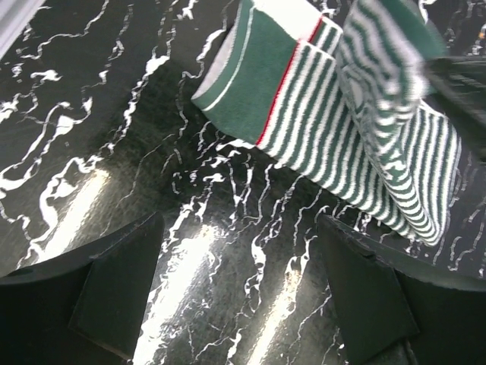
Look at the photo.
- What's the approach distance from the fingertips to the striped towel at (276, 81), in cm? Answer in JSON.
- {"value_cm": 24.1}
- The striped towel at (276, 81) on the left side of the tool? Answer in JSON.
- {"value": false}
